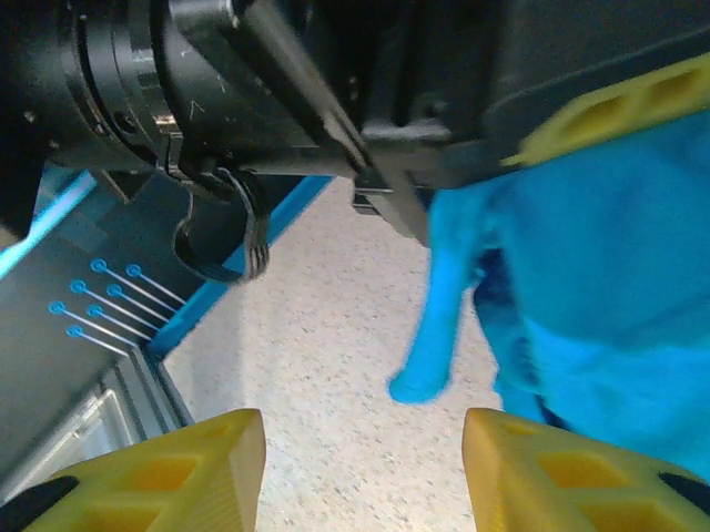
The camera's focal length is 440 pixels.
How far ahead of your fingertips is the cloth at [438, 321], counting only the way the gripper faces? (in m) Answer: 0.025 m
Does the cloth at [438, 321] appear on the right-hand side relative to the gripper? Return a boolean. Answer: True
